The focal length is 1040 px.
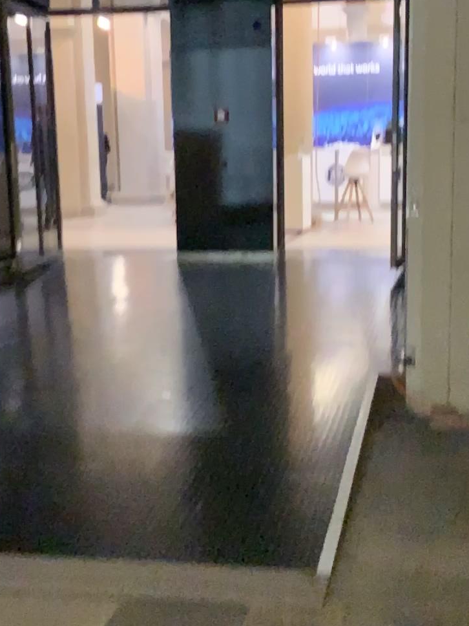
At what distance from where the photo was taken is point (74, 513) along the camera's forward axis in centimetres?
411

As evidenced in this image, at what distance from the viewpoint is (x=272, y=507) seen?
158 inches

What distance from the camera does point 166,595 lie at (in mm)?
3476

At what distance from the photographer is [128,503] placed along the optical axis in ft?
13.6

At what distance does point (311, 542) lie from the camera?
3.72 m

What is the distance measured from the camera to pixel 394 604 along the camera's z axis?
3.46 metres
